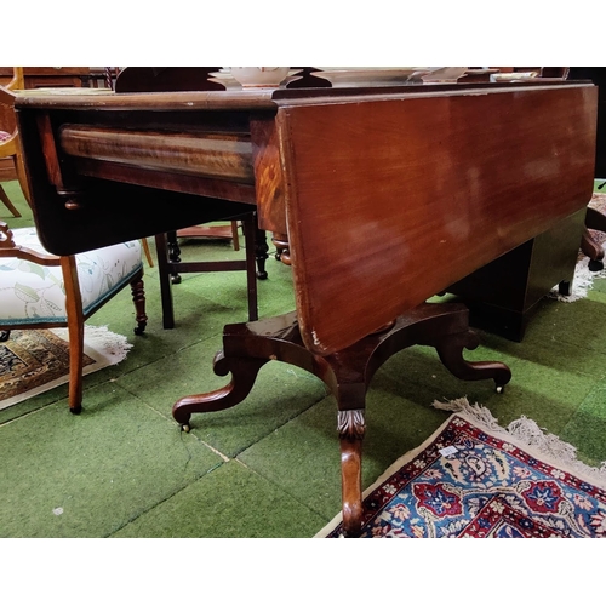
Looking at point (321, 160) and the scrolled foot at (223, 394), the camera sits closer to point (321, 160).
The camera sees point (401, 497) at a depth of 1.44 meters.
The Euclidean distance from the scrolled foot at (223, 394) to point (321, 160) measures 0.70 meters.
